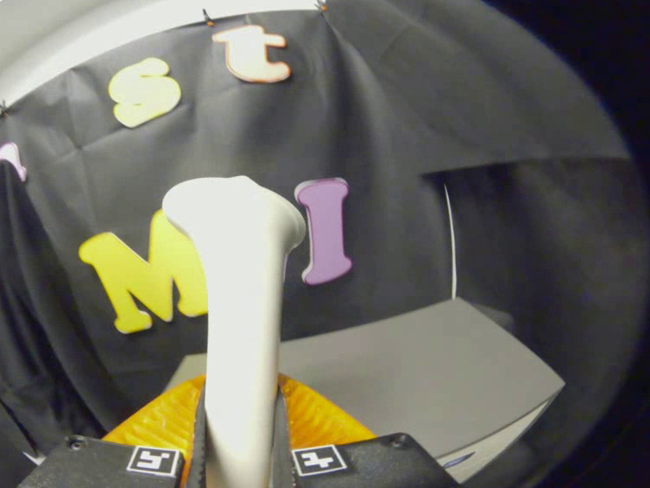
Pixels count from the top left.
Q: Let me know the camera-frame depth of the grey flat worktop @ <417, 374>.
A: approximately 12.1 inches
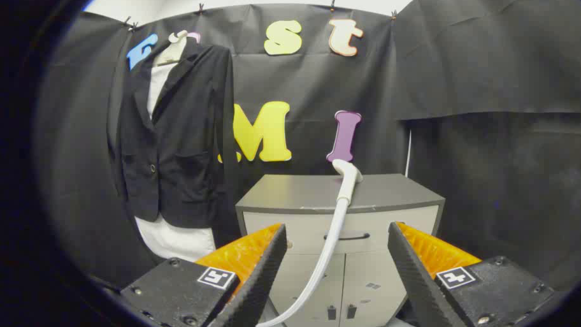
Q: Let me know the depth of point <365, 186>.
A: approximately 23.1 inches
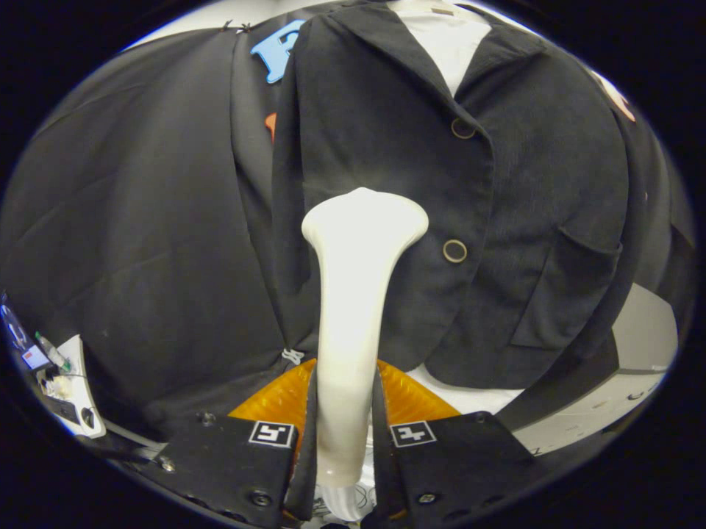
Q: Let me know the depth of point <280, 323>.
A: approximately 45.4 inches
